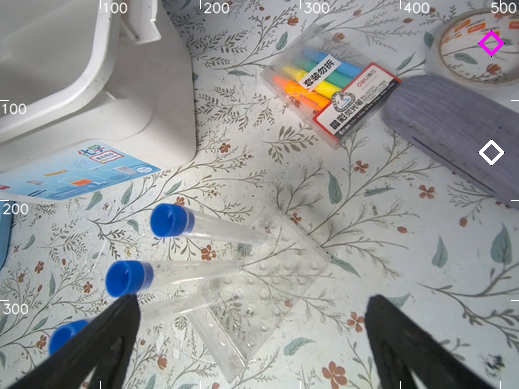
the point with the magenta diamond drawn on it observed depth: 248 millimetres
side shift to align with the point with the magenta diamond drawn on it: right 257 millimetres
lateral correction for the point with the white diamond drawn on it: right
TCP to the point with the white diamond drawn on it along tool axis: 112 millimetres
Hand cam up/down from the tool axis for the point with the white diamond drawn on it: up
